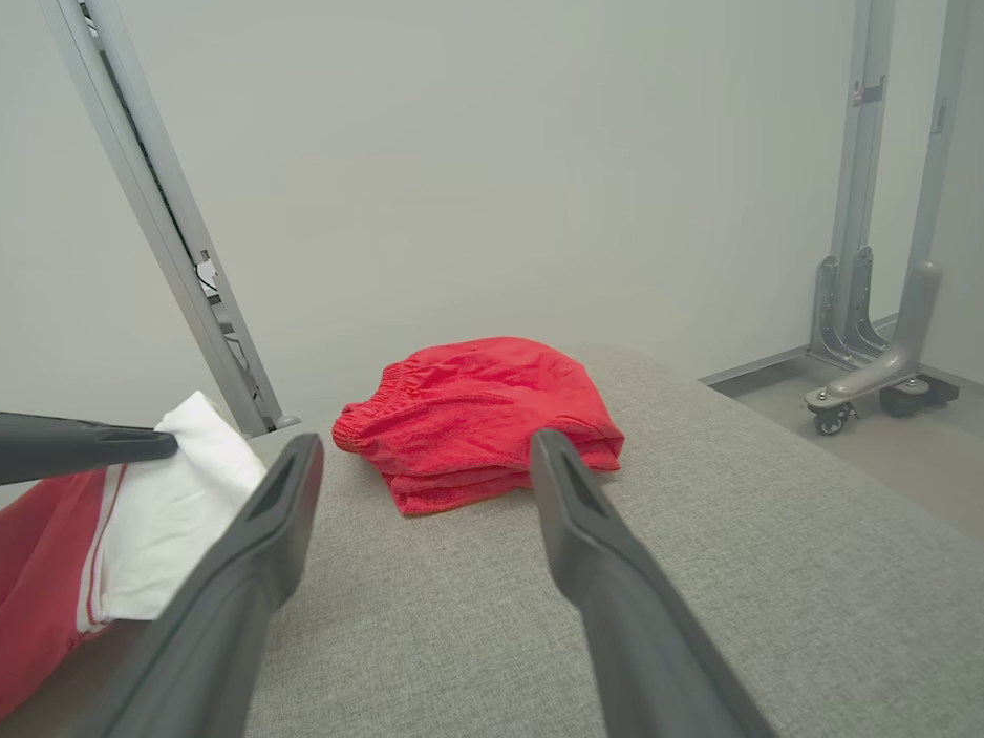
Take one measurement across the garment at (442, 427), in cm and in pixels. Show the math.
Actual span ≈ 15.5 cm
Edge pixels: (347, 450), (596, 391)
Apparent span = √((596 - 347)² + (450 - 391)²) = 256 px
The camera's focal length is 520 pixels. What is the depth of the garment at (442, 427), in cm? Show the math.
Depth = focal length × actual span / apparent span = 520 × 15.5 / 256 = 31.5 cm
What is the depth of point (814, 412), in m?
0.797
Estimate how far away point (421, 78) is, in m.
0.654
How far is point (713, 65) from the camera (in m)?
0.717
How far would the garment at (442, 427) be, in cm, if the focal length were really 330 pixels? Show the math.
Depth = focal length × actual span / apparent span = 330 × 15.5 / 256 = 20.0 cm
